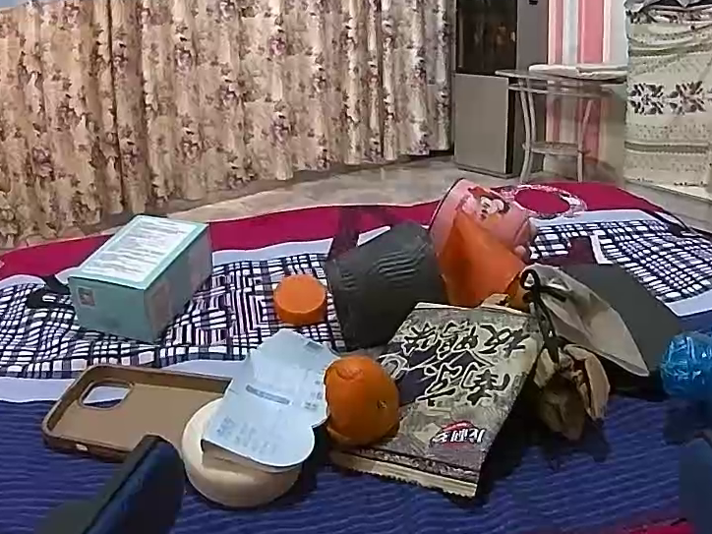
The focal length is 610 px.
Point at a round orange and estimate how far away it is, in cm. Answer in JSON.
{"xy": [361, 398], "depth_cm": 29.3}
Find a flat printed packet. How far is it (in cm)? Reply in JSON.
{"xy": [462, 398], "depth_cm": 29.6}
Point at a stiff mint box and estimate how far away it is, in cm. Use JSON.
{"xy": [143, 275], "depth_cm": 39.2}
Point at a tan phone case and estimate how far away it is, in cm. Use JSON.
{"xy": [113, 403], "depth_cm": 32.9}
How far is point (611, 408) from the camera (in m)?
0.327
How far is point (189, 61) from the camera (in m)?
2.275
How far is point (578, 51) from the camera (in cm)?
281.1
